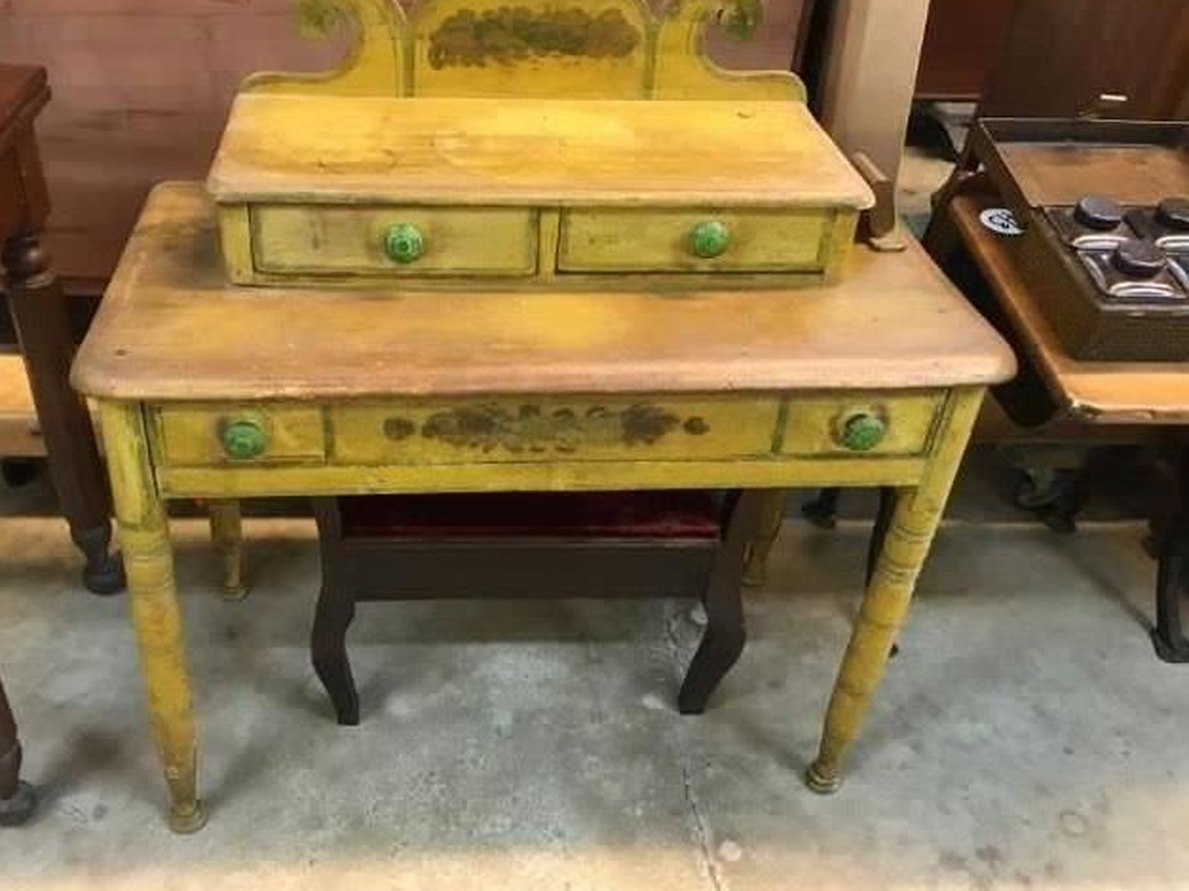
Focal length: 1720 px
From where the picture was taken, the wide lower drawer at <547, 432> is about 164.9 cm away.
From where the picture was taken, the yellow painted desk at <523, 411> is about 163.5 cm away.
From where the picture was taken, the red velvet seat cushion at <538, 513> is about 193.9 cm away.
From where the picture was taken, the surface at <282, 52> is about 209.3 cm away.
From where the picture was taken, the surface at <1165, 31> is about 224.9 cm away.
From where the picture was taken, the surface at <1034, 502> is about 252.5 cm away.
